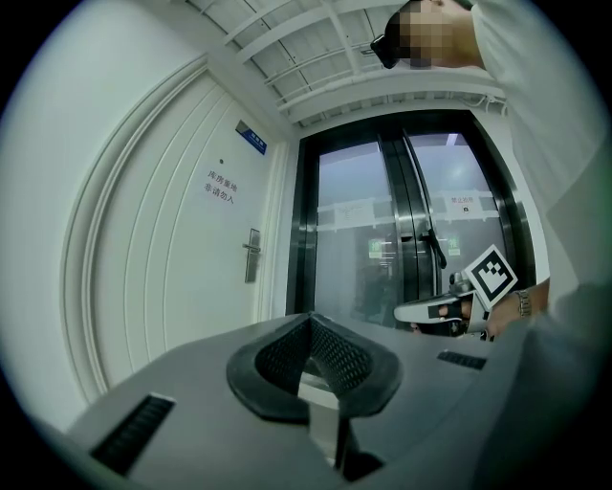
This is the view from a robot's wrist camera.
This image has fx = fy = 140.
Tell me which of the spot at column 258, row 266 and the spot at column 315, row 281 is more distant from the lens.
The spot at column 315, row 281

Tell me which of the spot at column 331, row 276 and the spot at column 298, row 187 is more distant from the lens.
The spot at column 298, row 187

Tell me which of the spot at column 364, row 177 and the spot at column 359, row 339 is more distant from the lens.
The spot at column 364, row 177

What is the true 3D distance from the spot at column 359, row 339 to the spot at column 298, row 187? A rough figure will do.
55 inches

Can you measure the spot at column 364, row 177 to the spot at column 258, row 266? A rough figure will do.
44 inches

